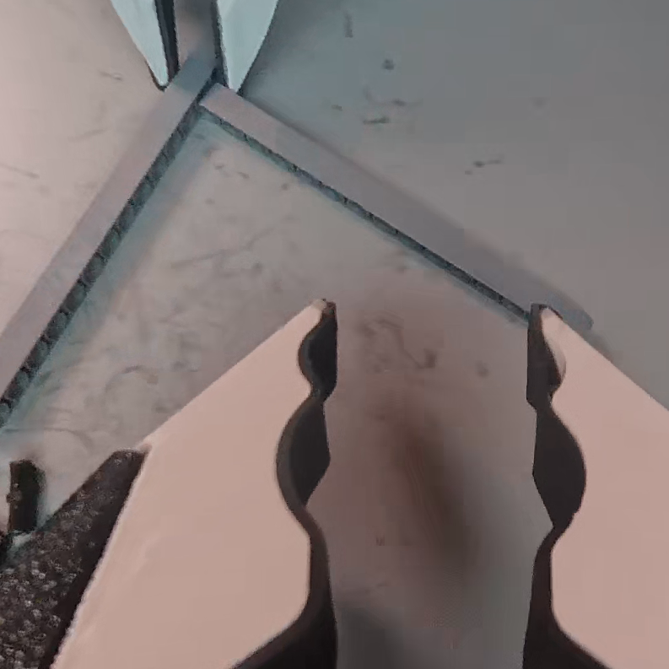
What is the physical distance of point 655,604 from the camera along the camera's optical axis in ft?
0.219

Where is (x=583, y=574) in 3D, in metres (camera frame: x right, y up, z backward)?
(0.029, -0.028, -0.071)

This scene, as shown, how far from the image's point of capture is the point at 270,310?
17.8 cm

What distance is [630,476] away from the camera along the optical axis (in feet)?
0.278

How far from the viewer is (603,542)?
75 millimetres

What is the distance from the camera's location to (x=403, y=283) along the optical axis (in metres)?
0.180

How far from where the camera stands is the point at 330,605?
7.8cm

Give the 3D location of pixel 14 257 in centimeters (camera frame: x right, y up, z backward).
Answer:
(-7.6, 1.7, -18.4)

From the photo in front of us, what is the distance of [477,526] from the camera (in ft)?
0.512

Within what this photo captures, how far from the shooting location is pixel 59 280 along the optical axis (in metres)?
0.178

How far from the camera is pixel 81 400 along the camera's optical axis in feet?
0.558
